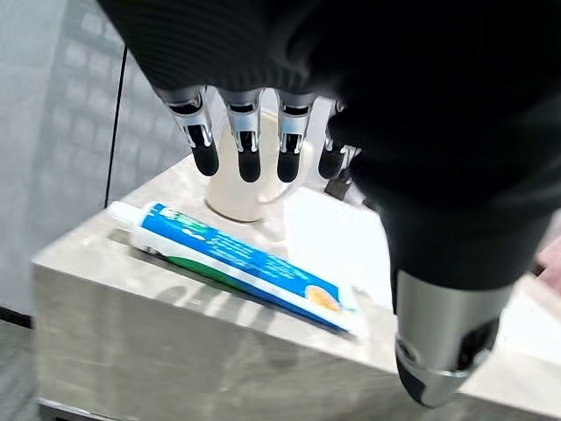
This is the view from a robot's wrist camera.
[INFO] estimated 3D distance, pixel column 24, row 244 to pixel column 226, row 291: 32 in
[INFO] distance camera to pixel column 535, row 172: 2 in
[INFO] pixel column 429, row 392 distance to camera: 5 in
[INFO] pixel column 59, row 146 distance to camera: 24 in
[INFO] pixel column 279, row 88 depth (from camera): 3 in
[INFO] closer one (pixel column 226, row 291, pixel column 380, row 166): pixel column 380, row 166
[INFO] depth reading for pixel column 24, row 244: 28 in
